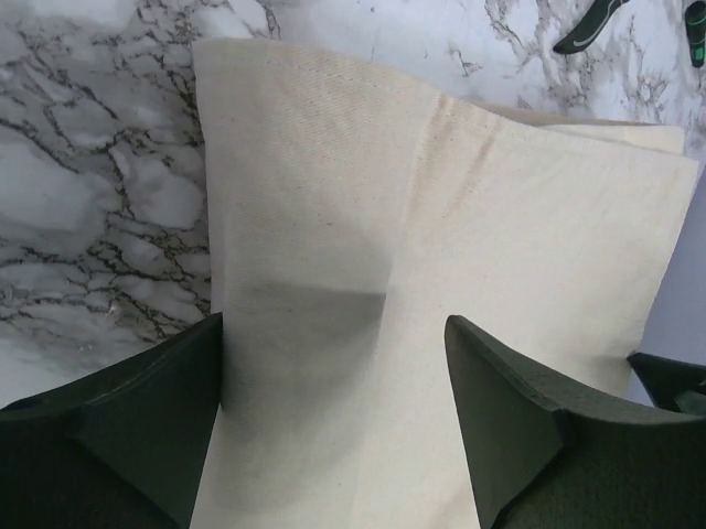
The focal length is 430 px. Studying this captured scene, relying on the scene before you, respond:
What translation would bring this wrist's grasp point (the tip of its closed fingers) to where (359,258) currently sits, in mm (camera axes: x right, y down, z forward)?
(8, -23, 1)

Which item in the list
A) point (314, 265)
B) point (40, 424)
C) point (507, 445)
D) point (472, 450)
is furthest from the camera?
point (314, 265)

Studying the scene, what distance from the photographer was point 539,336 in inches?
11.94

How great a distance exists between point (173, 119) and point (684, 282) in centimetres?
85.1

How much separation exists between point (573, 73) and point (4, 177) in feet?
1.244

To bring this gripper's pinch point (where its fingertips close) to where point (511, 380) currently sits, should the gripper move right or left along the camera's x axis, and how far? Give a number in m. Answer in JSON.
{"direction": "right", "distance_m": 0.039}

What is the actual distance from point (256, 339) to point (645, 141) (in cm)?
31.5

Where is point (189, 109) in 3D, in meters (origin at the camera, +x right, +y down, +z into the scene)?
(-0.065, -0.062, 0.166)

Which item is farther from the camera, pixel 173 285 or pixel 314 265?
pixel 173 285

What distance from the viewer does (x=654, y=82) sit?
466mm

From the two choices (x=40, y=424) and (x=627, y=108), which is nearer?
(x=40, y=424)

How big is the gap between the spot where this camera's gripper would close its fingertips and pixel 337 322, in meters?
0.002

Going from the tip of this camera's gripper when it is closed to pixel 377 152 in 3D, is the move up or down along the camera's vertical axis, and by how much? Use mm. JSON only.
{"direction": "up", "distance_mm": 57}

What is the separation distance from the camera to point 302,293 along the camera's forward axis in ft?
0.460

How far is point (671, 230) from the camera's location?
1.185 ft

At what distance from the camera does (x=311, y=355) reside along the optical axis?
0.149 metres

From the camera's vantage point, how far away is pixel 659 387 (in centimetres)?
36.8

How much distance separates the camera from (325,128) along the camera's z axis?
0.126 m

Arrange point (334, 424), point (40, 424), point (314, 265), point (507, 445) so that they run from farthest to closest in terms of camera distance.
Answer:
point (334, 424)
point (314, 265)
point (507, 445)
point (40, 424)

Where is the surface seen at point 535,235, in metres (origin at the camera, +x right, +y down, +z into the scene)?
(0.107, -0.021, 0.258)

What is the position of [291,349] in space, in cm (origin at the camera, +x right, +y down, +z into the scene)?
(-2.2, 2.7, 14.4)

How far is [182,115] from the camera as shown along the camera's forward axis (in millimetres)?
165

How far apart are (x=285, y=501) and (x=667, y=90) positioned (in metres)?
0.594

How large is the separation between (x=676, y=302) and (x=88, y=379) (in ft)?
2.903

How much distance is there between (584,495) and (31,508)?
0.081 metres

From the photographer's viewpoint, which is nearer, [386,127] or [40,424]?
[40,424]

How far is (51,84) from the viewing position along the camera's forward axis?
0.449 feet
